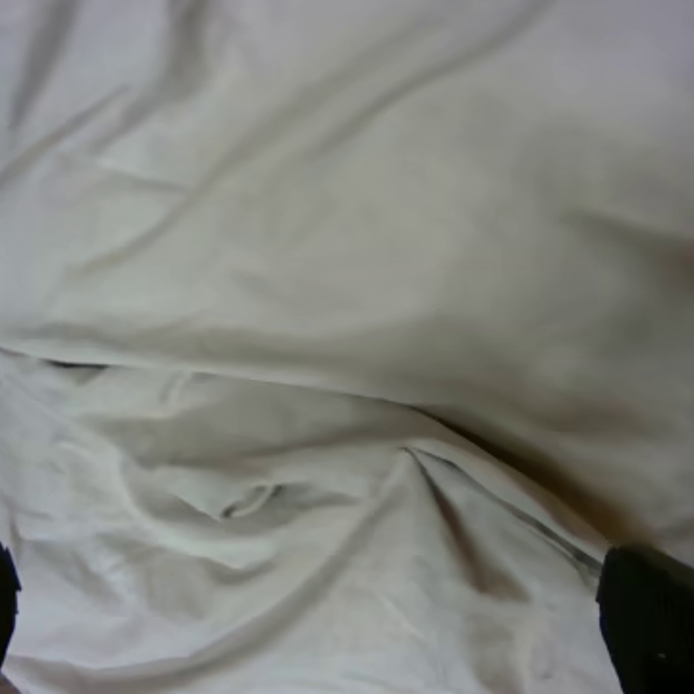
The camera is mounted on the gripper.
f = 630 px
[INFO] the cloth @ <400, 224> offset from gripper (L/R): Right 3.7 cm.
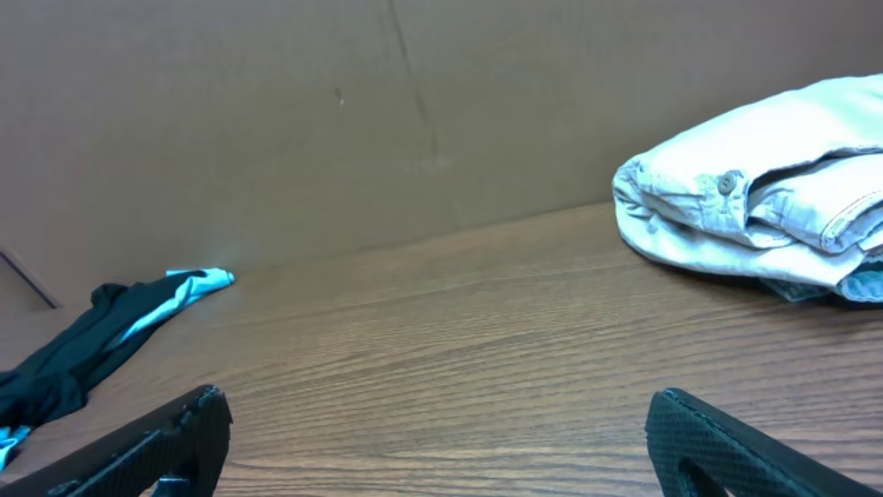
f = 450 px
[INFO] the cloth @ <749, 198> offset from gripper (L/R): Right 23.9 cm.
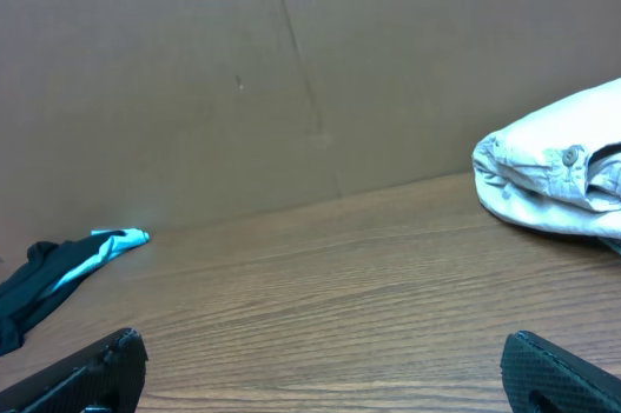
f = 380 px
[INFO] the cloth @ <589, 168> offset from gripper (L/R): Right 24.0 cm.
